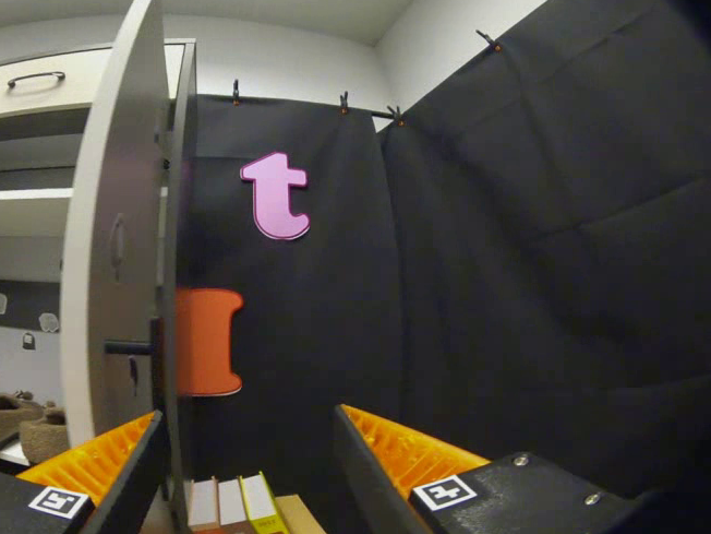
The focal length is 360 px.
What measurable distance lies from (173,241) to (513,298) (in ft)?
2.098

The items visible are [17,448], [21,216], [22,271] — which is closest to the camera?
[17,448]

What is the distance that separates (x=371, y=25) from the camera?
163.9 centimetres

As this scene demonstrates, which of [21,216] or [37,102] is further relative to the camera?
[21,216]

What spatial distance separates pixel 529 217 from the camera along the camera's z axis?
648 millimetres

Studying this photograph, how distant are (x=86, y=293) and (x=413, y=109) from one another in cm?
105.5

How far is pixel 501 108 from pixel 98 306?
859 millimetres

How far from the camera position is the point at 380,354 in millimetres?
875

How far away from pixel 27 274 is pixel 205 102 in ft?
2.494

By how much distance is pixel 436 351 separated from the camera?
830 mm

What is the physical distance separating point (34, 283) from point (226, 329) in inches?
18.35

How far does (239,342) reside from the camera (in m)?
0.780

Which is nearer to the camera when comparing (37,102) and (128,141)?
(128,141)

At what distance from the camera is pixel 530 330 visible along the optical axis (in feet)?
2.072

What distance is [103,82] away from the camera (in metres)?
0.148

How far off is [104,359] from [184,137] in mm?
372

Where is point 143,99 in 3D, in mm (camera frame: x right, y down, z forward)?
(-167, -163, 220)

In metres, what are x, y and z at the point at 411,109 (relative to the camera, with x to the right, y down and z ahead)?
(0.208, -0.533, 0.976)

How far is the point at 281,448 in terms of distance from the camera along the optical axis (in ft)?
2.510

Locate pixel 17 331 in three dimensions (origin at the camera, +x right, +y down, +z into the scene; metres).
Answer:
(-0.655, 0.170, 0.441)

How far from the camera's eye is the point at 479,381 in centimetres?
70.7

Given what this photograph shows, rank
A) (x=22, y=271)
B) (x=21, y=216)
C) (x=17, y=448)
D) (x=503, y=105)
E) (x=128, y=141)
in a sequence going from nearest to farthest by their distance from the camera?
(x=128, y=141)
(x=17, y=448)
(x=21, y=216)
(x=22, y=271)
(x=503, y=105)

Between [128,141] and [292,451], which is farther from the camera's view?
[292,451]
